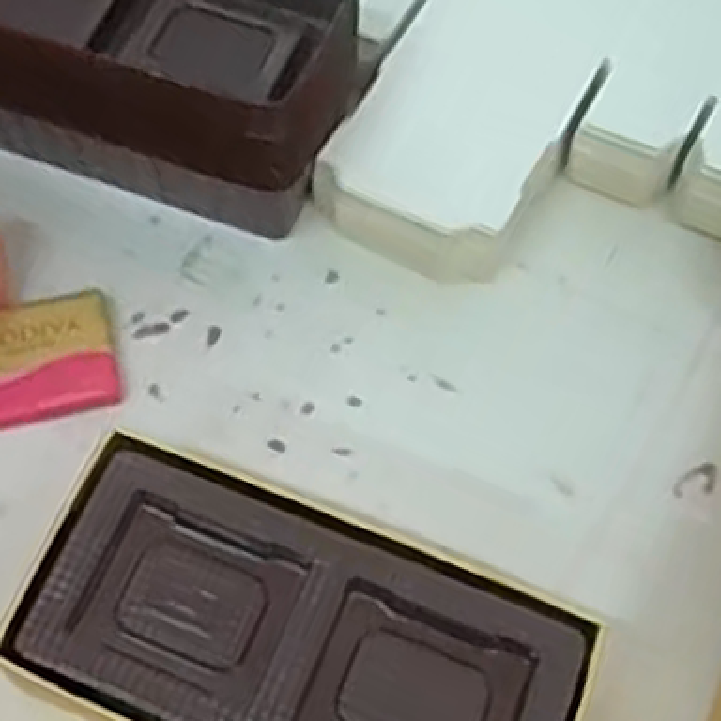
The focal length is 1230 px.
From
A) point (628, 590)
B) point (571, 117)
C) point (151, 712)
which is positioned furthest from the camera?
point (571, 117)

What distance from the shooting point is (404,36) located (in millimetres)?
339

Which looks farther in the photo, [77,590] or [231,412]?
[231,412]

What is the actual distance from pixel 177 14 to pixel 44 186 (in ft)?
0.21

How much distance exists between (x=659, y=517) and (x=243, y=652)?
0.11 meters

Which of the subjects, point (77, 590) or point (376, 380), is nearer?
point (77, 590)

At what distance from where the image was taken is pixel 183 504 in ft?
0.88

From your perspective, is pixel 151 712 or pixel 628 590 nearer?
pixel 151 712

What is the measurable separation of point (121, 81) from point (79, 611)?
127mm

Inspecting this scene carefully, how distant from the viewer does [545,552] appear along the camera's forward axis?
29.7 centimetres

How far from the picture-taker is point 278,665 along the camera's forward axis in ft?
0.84

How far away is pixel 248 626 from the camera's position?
0.26 meters

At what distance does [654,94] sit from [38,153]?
0.558 feet

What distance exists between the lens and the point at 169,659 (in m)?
0.26

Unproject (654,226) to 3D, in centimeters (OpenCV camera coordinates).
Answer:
(8.1, -3.7, 33.7)

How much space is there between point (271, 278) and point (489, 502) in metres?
0.08

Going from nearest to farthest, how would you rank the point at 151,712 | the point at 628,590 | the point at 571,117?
the point at 151,712, the point at 628,590, the point at 571,117

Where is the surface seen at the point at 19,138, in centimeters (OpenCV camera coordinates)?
(-9.5, -6.2, 33.8)

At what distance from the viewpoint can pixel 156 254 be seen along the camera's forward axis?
332 millimetres

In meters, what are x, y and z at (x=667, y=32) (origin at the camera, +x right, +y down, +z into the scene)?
(0.085, -0.091, 0.338)

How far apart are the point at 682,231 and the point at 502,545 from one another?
0.10 metres

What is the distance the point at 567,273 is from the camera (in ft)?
1.09

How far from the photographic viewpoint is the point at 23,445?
30.4 cm
